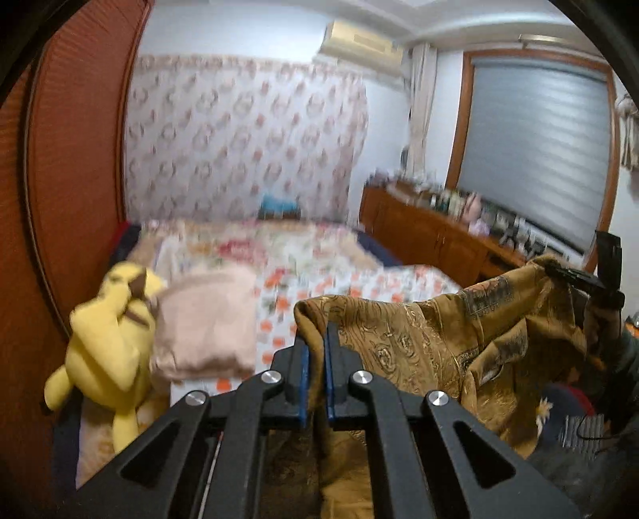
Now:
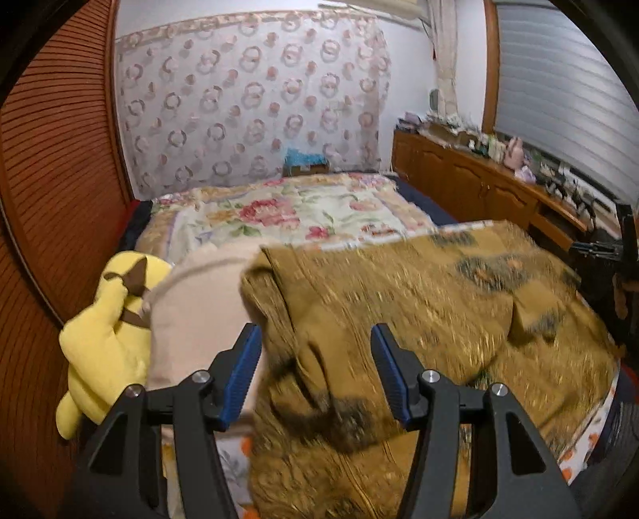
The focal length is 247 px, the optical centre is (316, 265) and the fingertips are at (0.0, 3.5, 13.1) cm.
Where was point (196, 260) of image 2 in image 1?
[196, 272]
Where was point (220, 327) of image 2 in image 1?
[214, 327]
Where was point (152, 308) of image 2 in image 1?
[159, 306]
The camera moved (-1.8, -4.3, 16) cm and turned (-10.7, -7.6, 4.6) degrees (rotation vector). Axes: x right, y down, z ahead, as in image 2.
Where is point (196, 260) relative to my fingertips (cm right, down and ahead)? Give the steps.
Same point in image 1: (196, 272)
Lens distortion: too large to triangulate
Estimated depth ≈ 27.9 cm
Right of the camera ≈ -14.9 cm
Down from the camera ≈ -0.6 cm
Offset = (right, down, depth) − fingertips = (-14.9, -0.6, 27.9) − (0.0, 3.5, 13.1) = (-14.9, -4.1, 14.8) cm
Between the fingers? no
